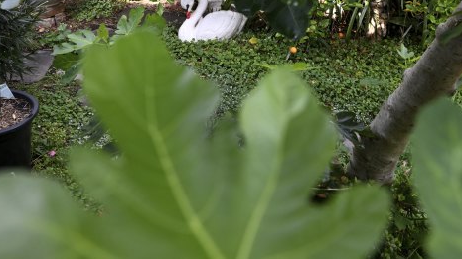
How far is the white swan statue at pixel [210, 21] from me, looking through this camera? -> ~385.9 cm
